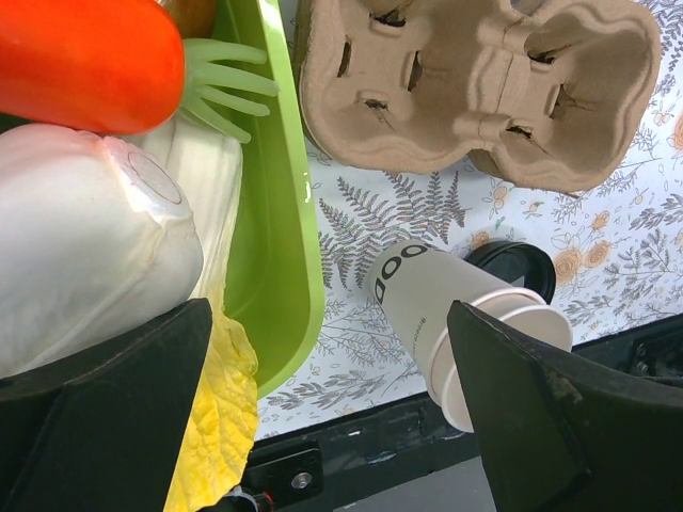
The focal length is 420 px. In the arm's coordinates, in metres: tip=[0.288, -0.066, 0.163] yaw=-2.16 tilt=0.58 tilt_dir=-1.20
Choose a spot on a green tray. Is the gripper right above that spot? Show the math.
Green tray: pixel (273, 288)
Going straight down, the gripper lands at: (258, 212)
Error right in the picture ≈ 0.005 m
Error up in the picture ≈ -0.049 m
Picture right, in the arm's axes = (cos(yaw), sin(yaw)) = (cos(-2.16), sin(-2.16)) = (-0.556, -0.831)
Picture up, in the arm's axes = (-sin(yaw), cos(yaw)) = (0.831, -0.556)
Move = error right × picture right + error up × picture up = 0.005 × (-0.556, -0.831) + (-0.049) × (0.831, -0.556) = (-0.043, 0.023) m
New position = tip + move = (0.288, -0.066) + (-0.043, 0.023) = (0.245, -0.043) m
Distance to move = √((-0.043)² + 0.023²) = 0.049 m
Lined up (within 0.02 m)? 0.049 ≥ 0.02, so no
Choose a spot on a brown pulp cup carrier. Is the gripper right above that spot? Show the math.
Brown pulp cup carrier: pixel (537, 88)
Going straight down, the gripper lands at: (258, 212)
Error right in the picture ≈ 0.185 m
Error up in the picture ≈ 0.072 m
Picture right, in the arm's axes = (cos(yaw), sin(yaw)) = (cos(-2.16), sin(-2.16)) = (-0.556, -0.831)
Picture up, in the arm's axes = (-sin(yaw), cos(yaw)) = (0.831, -0.556)
Move = error right × picture right + error up × picture up = 0.185 × (-0.556, -0.831) + 0.072 × (0.831, -0.556) = (-0.043, -0.194) m
New position = tip + move = (0.288, -0.066) + (-0.043, -0.194) = (0.245, -0.260) m
Distance to move = √((-0.043)² + (-0.194)²) = 0.199 m
Lined up (within 0.02 m)? 0.199 ≥ 0.02, so no
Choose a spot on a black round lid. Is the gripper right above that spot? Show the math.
Black round lid: pixel (520, 264)
Going straight down, the gripper lands at: (258, 212)
Error right in the picture ≈ 0.222 m
Error up in the picture ≈ -0.069 m
Picture right, in the arm's axes = (cos(yaw), sin(yaw)) = (cos(-2.16), sin(-2.16)) = (-0.556, -0.831)
Picture up, in the arm's axes = (-sin(yaw), cos(yaw)) = (0.831, -0.556)
Move = error right × picture right + error up × picture up = 0.222 × (-0.556, -0.831) + (-0.069) × (0.831, -0.556) = (-0.181, -0.146) m
New position = tip + move = (0.288, -0.066) + (-0.181, -0.146) = (0.107, -0.212) m
Distance to move = √((-0.181)² + (-0.146)²) = 0.233 m
Lined up (within 0.02 m)? 0.233 ≥ 0.02, so no
